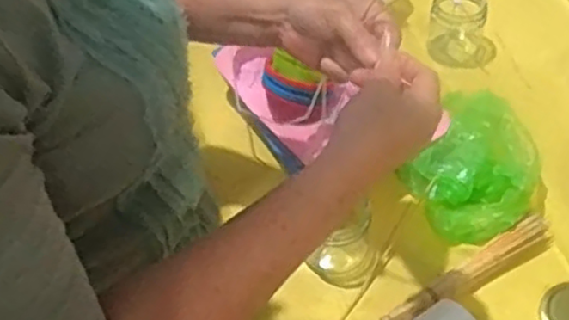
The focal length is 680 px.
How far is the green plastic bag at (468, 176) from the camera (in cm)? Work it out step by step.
Edges: (444, 96), (523, 217)
True span ≈ 15.5 cm
Span in the image = √((523 - 444)² + (217 - 96)²) = 145 px
Distance = focal length × true span / span in the image = 680 × 15.5 / 145 = 72.7 cm
